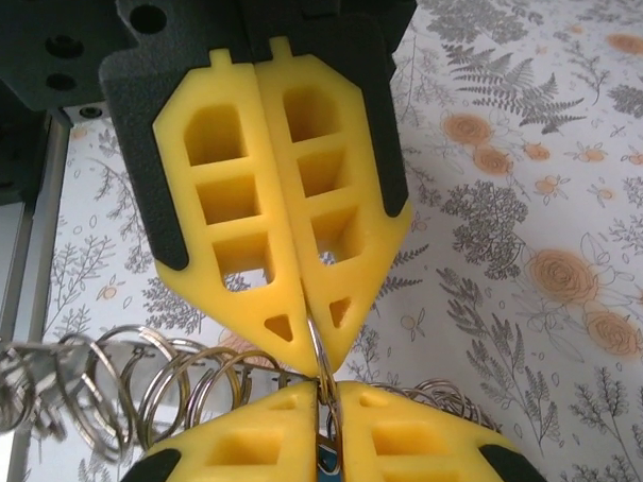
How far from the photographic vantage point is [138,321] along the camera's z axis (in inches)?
9.52

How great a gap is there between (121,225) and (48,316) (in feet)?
0.242

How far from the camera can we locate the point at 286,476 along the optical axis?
0.057m

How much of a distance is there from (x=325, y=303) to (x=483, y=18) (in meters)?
0.494

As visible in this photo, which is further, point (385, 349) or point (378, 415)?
point (385, 349)

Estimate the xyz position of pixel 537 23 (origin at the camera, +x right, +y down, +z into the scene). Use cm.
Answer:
(23.8, -24.0, 45.3)

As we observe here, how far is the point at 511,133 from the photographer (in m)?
0.341

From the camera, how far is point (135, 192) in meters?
0.074

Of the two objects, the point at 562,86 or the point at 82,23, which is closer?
the point at 82,23

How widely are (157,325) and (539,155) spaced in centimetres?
30.3

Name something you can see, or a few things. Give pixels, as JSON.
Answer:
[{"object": "keyring", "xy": [321, 373]}]

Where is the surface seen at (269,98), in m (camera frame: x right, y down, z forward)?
(-0.010, -0.027, 0.078)

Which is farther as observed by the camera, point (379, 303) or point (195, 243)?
point (379, 303)

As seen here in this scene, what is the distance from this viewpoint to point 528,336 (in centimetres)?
23.3

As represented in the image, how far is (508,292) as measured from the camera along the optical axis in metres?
0.250

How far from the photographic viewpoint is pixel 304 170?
8.4 cm

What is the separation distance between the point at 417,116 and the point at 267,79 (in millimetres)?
303

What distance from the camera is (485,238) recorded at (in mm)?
275
